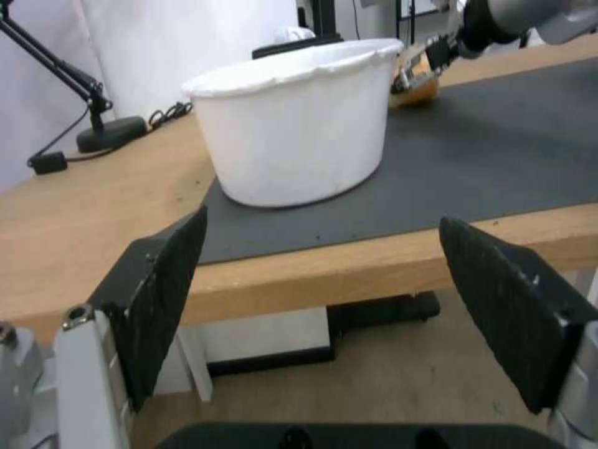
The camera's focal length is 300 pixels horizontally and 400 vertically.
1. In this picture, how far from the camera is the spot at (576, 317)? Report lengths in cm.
~7.0 cm
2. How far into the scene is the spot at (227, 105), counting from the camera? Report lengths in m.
~0.247 m
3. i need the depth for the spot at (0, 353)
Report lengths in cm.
~6.5 cm
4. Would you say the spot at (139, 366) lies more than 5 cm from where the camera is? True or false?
True
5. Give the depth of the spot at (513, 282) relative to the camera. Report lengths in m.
~0.084 m
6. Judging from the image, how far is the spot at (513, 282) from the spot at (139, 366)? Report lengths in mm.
~103 mm
